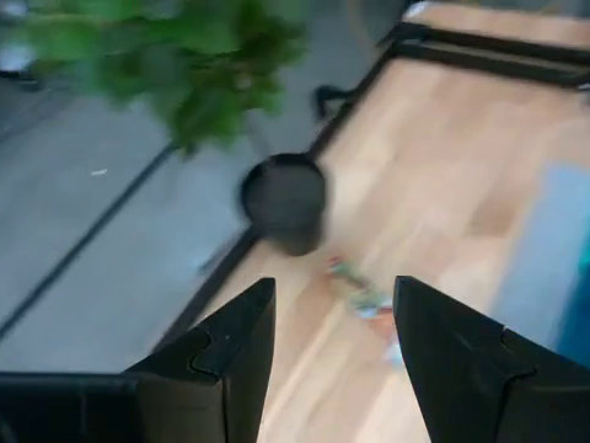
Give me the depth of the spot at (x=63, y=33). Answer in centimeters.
about 20.2 centimeters
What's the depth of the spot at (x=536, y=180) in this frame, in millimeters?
about 562 millimeters
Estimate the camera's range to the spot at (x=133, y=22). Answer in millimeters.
about 209 millimeters
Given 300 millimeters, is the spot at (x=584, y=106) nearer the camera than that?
no
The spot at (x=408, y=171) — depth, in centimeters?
about 61.2 centimeters
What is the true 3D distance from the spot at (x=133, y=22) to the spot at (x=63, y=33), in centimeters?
about 3.6 centimeters
